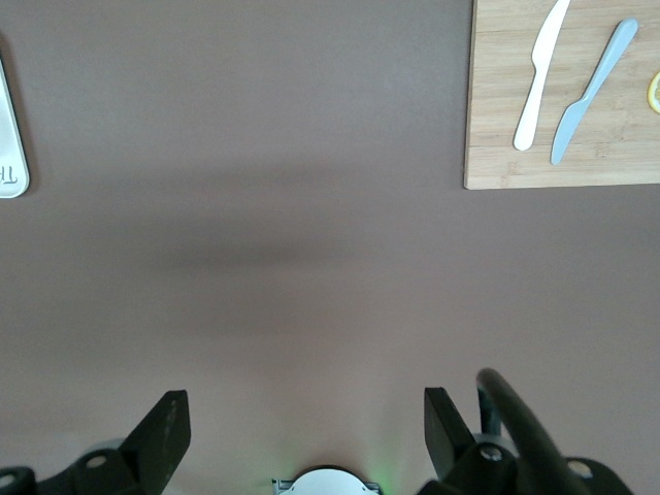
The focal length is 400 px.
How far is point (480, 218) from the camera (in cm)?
54.3
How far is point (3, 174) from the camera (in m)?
0.548
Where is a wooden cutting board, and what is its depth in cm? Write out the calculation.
Location: (615, 143)
Edges: (562, 26), (562, 186)
Size in the image = 186 - 26 = 160 px
Physical size ≈ 18.8 cm
Depth = focal length · physical size / size in the image = 400 · 18.8 / 160 = 47.0 cm
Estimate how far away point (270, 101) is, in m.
0.507
